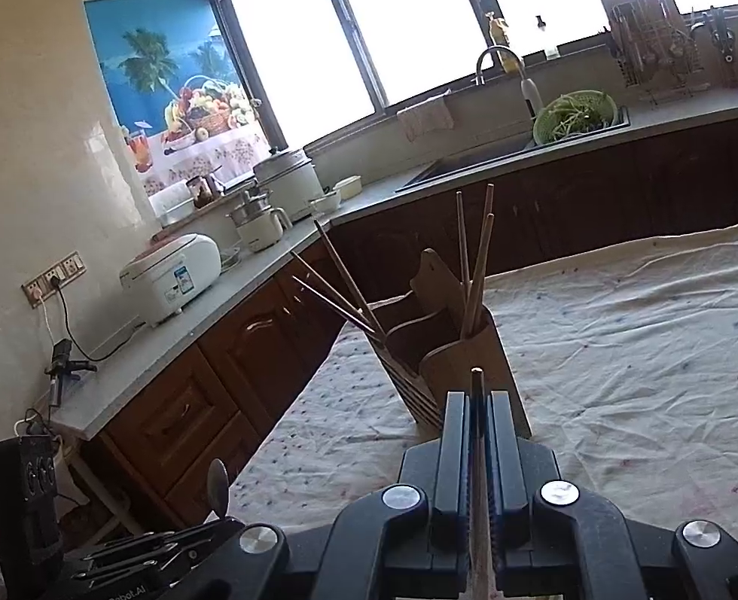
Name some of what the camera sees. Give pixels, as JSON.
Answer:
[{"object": "thin silver metal chopstick", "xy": [480, 559]}]

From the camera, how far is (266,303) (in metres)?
1.400

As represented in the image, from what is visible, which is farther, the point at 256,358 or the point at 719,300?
the point at 256,358

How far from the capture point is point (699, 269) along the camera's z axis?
0.459 metres

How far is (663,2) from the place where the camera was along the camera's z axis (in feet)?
3.583

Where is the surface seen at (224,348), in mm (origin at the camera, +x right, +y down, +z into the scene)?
(-407, 133, 1252)

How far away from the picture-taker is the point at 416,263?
1604mm

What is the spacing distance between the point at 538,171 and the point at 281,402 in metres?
1.027

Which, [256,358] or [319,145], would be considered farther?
[319,145]

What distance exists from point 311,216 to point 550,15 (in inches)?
52.15

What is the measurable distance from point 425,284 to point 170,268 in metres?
1.167

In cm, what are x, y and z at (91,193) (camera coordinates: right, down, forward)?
(-105.9, -37.2, 147.5)

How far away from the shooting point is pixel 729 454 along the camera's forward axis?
25.4cm

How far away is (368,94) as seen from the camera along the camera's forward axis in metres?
2.135

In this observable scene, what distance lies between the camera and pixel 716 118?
2.946 ft

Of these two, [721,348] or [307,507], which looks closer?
[721,348]

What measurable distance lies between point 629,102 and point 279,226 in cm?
138.3

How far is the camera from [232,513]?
0.489 m
